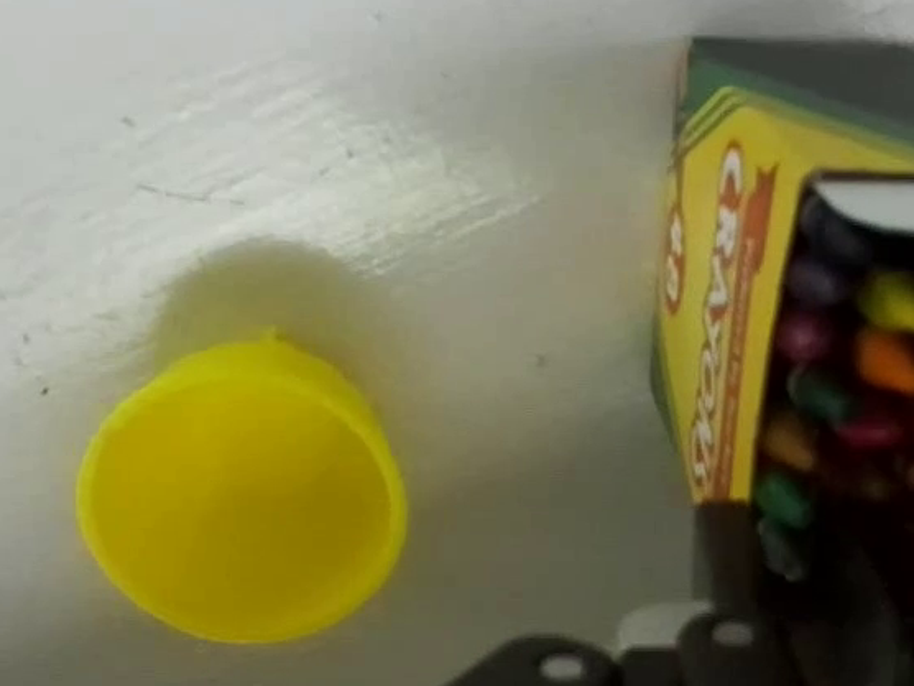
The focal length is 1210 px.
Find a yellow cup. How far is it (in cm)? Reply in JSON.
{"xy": [244, 495], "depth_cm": 25.4}
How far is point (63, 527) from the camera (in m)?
0.264
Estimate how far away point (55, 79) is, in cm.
21.9
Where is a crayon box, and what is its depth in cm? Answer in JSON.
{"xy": [725, 301], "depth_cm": 19.1}
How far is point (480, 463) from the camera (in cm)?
27.0
